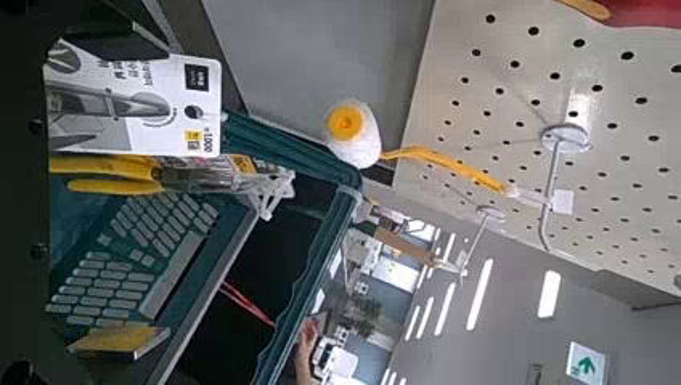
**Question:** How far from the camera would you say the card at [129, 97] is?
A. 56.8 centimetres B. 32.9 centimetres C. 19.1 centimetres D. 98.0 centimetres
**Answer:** C.

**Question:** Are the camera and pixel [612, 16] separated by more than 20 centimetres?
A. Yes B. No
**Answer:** B.

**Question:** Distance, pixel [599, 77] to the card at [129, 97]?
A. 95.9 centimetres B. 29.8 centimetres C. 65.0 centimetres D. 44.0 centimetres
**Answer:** B.

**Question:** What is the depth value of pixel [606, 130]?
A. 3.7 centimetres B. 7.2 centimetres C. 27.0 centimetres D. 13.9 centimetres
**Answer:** C.

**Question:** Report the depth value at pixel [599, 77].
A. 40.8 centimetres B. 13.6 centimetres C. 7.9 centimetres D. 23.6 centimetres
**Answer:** D.

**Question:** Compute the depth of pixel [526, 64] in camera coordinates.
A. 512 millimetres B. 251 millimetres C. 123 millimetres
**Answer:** B.

